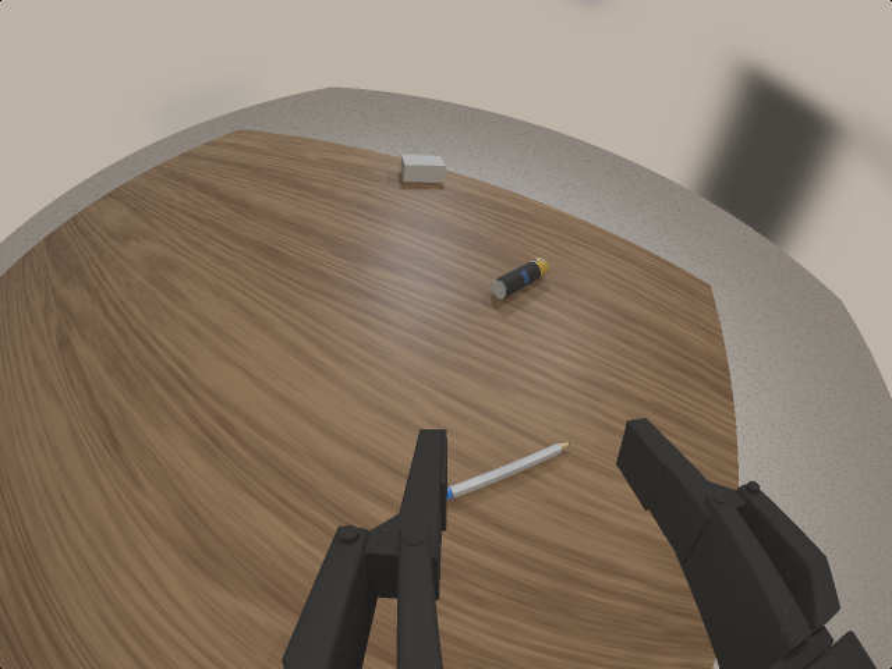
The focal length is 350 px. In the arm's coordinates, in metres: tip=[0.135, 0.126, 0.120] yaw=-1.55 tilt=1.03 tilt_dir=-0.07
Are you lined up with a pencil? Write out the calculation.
Pencil: pixel (505, 470)
Going straight down, the gripper lands at: (489, 503)
Gap right in the picture ~ 0.009 m
Gap up in the picture ~ 0.019 m
Picture right, in the arm's axes = (cos(yaw), sin(yaw)) = (cos(-1.55), sin(-1.55)) = (0.021, -1.000)
Picture up, in the arm's axes = (-sin(yaw), cos(yaw)) = (1.000, 0.021)
Move = gap right * picture right + gap up * picture up = 0.009 * (0.021, -1.000) + 0.019 * (1.000, 0.021) = (0.019, -0.009) m
Goal = tip + move = (0.135, 0.126) + (0.019, -0.009) = (0.154, 0.117) m
Distance to move = sqrt(0.019**2 + (-0.009)**2) = 0.021 m
Lined up (within 0.02 m)? 0.021 >= 0.02, so no
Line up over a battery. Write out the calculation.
Battery: pixel (519, 278)
Going straight down, the gripper lands at: (489, 503)
Gap right in the picture ~ 0.036 m
Gap up in the picture ~ 0.183 m
Picture right, in the arm's axes = (cos(yaw), sin(yaw)) = (cos(-1.55), sin(-1.55)) = (0.021, -1.000)
Picture up, in the arm's axes = (-sin(yaw), cos(yaw)) = (1.000, 0.021)
Move = gap right * picture right + gap up * picture up = 0.036 * (0.021, -1.000) + 0.183 * (1.000, 0.021) = (0.184, -0.032) m
Goal = tip + move = (0.135, 0.126) + (0.184, -0.032) = (0.319, 0.094) m
Distance to move = sqrt(0.184**2 + (-0.032)**2) = 0.187 m
Already lined up (within 0.02 m)? 0.187 >= 0.02, so no
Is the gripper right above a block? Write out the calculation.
Block: pixel (423, 169)
Going straight down, the gripper lands at: (489, 503)
Gap right in the picture ~ -0.060 m
Gap up in the picture ~ 0.401 m
Picture right, in the arm's axes = (cos(yaw), sin(yaw)) = (cos(-1.55), sin(-1.55)) = (0.021, -1.000)
Picture up, in the arm's axes = (-sin(yaw), cos(yaw)) = (1.000, 0.021)
Move = gap right * picture right + gap up * picture up = -0.060 * (0.021, -1.000) + 0.401 * (1.000, 0.021) = (0.400, 0.068) m
Goal = tip + move = (0.135, 0.126) + (0.400, 0.068) = (0.535, 0.194) m
Distance to move = sqrt(0.400**2 + 0.068**2) = 0.406 m
Lined up (within 0.02 m)? 0.406 >= 0.02, so no
